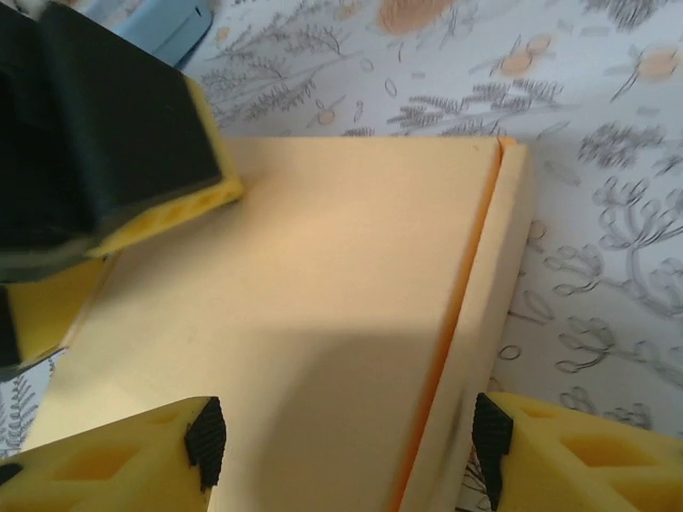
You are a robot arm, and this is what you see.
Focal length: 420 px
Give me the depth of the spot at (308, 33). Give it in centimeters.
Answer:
24.7
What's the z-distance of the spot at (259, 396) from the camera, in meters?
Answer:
0.118
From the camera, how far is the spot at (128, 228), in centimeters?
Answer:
9.9
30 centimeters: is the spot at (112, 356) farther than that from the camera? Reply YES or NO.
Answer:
NO.
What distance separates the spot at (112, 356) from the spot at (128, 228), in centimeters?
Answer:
7.3
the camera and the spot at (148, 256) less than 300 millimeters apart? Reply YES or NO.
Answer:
YES.
